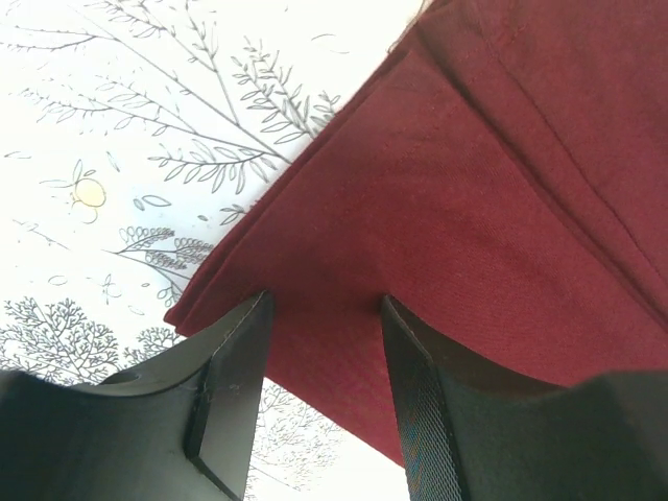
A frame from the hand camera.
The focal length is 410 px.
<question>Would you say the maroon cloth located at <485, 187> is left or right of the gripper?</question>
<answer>Should be right.</answer>
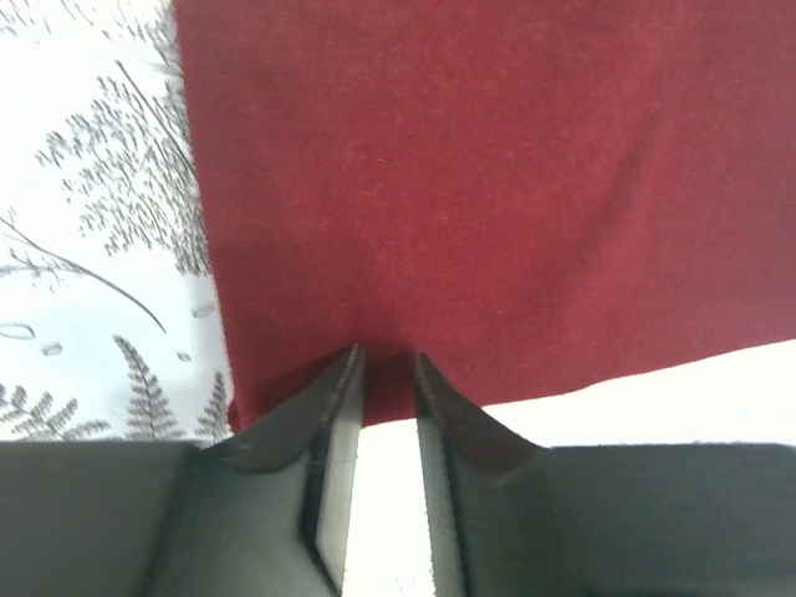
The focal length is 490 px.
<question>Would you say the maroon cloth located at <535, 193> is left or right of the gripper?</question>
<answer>Should be right.</answer>
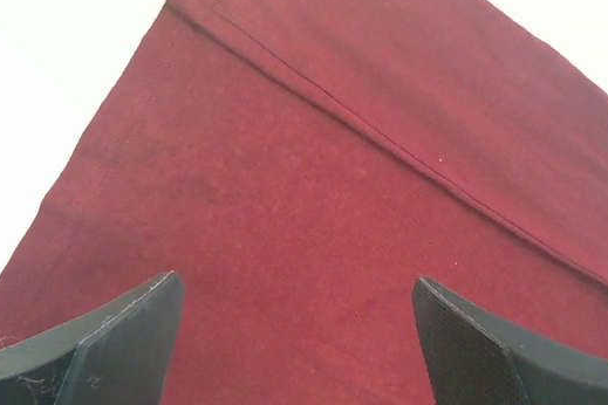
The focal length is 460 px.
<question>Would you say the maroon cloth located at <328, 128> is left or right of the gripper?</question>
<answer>Should be right.</answer>
